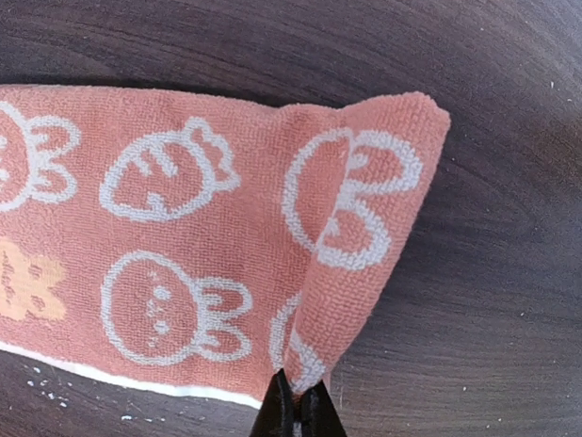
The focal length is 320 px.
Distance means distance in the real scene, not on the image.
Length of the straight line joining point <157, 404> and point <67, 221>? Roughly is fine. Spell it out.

ten centimetres

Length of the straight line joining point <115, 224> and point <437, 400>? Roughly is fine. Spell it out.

twenty centimetres

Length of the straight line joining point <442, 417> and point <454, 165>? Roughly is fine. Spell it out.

fifteen centimetres

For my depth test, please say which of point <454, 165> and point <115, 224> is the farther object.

point <454, 165>

